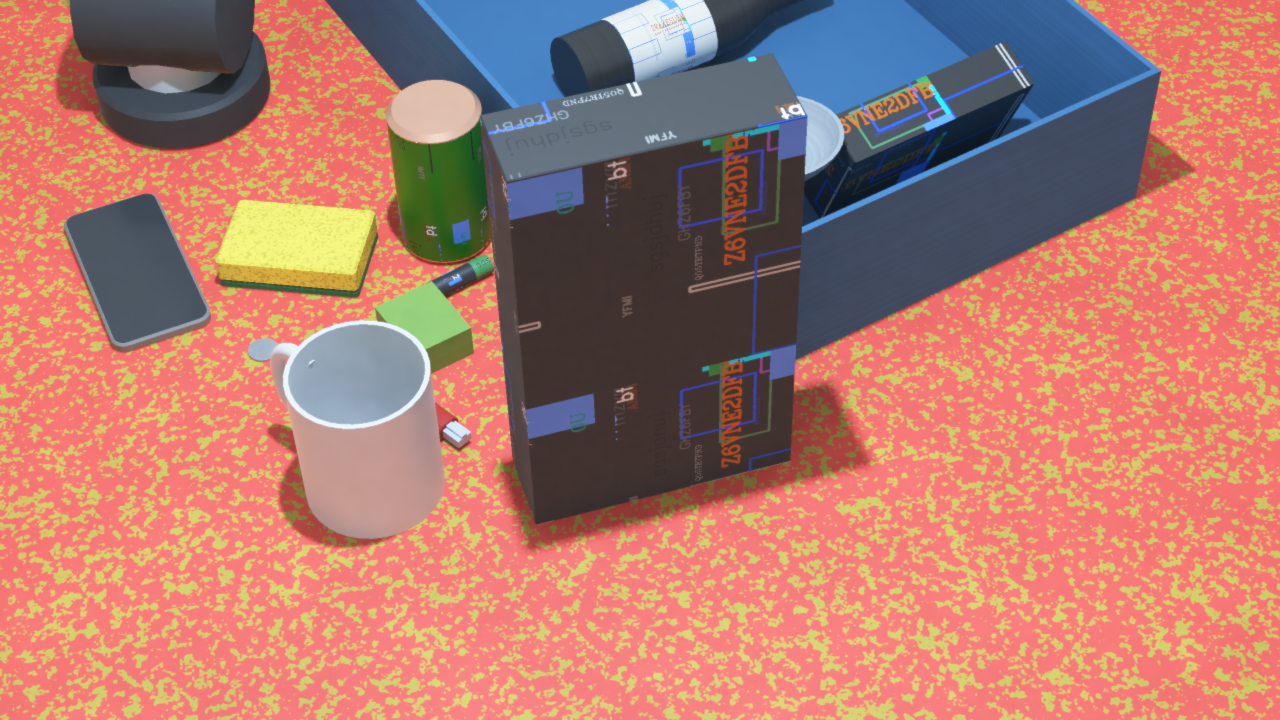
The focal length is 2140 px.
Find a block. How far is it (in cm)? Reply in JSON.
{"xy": [430, 324], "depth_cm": 146.9}
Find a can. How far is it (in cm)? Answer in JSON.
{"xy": [439, 170], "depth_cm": 147.6}
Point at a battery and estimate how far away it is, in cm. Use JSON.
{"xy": [463, 275], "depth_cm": 152.0}
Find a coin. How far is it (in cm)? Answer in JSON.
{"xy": [261, 349], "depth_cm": 148.8}
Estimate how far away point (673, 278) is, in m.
1.255
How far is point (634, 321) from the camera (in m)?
1.271
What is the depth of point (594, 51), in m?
1.615
